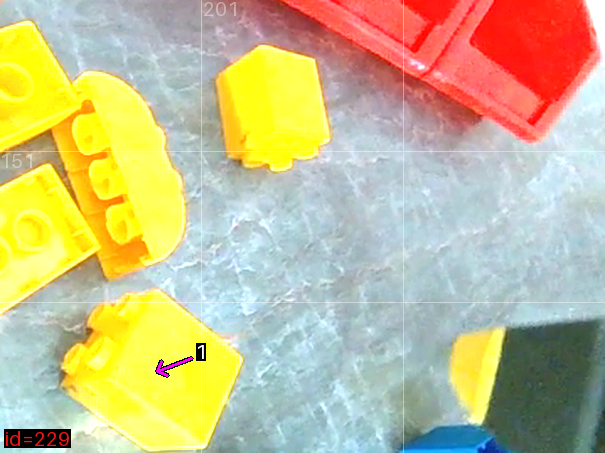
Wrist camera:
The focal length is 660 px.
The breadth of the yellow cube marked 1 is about 0.051 m.
